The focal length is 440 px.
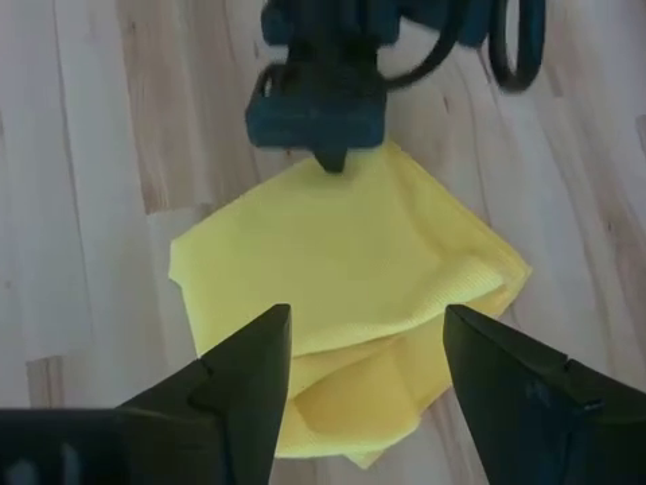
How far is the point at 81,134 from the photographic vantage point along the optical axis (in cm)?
30.3

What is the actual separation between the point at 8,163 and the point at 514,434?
345mm

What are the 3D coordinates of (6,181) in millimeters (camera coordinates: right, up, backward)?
(-215, 41, -296)

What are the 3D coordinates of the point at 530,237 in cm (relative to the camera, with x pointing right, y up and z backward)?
(14.3, 0.3, -29.8)

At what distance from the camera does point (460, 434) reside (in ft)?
0.903

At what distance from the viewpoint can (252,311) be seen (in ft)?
0.830

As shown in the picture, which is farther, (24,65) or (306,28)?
(24,65)

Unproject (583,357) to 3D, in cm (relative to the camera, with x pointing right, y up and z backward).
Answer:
(17.3, -7.6, -28.5)

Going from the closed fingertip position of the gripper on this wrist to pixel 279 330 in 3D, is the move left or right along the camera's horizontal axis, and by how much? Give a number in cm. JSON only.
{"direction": "left", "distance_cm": 2.1}

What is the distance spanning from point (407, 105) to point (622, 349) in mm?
221

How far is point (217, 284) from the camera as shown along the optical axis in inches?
10.15

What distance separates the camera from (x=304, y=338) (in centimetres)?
24.7

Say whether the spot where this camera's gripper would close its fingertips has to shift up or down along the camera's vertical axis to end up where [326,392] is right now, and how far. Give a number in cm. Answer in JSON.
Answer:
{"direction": "down", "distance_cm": 6.6}

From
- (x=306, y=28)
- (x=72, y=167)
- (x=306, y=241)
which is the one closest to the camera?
(x=306, y=28)

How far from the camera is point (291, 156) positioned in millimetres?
304

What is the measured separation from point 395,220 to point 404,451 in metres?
0.146

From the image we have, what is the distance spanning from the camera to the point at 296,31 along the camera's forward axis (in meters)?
0.203

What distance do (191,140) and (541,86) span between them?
25.5 centimetres

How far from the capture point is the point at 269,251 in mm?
268

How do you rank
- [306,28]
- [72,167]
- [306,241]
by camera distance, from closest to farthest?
[306,28]
[306,241]
[72,167]

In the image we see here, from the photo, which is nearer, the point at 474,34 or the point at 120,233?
the point at 474,34

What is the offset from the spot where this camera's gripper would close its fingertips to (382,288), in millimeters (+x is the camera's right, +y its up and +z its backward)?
(24, -9, -154)

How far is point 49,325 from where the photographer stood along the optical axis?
0.280 metres

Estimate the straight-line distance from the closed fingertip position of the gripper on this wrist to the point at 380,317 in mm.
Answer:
149

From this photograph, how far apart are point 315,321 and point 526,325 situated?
144 mm

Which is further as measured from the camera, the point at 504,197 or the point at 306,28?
the point at 504,197

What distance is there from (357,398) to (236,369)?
19.5 cm
